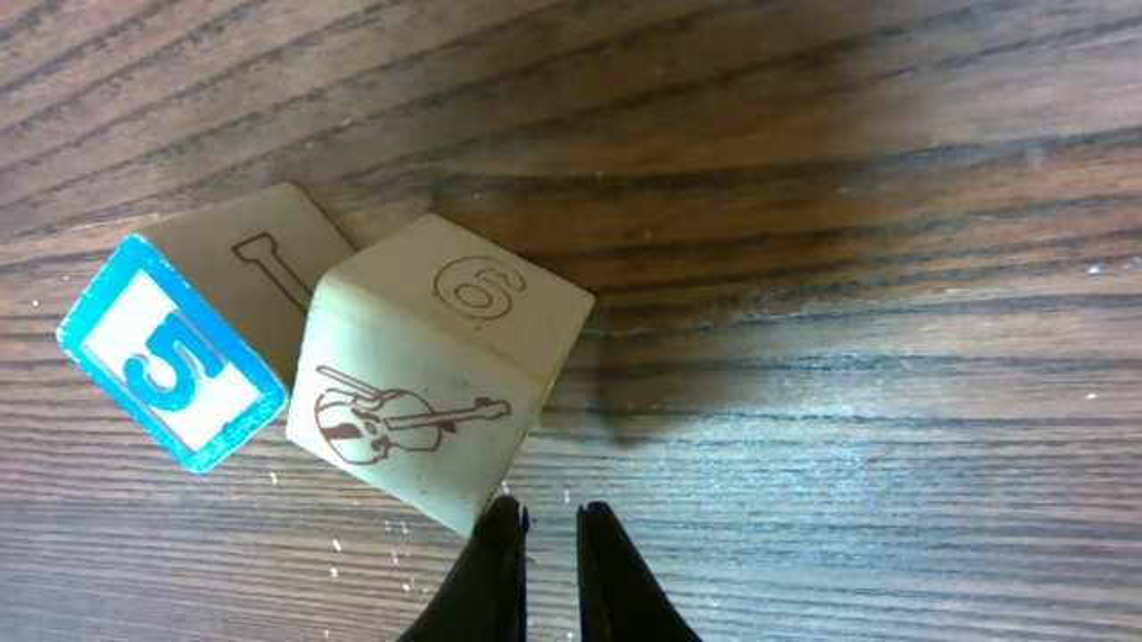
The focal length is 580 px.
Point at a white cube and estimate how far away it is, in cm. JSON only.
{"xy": [441, 330], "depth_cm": 7.0}
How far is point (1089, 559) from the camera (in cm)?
9.4
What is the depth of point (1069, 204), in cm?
7.3
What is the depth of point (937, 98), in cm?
7.2
